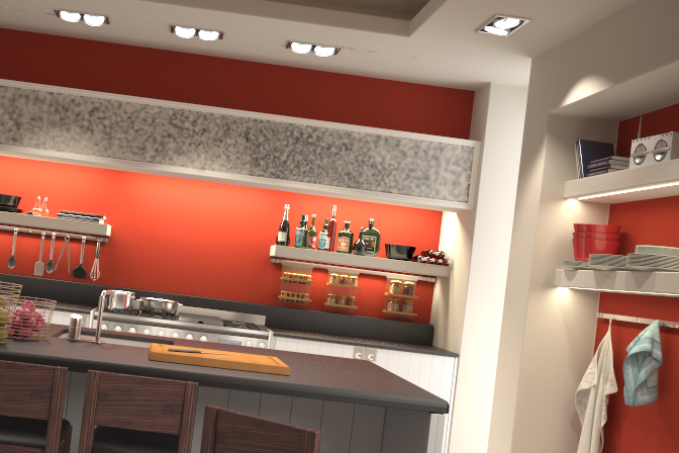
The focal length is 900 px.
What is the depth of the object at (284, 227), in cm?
698.6
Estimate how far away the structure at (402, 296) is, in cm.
721.4
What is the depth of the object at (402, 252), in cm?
714.9
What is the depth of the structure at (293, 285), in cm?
716.8
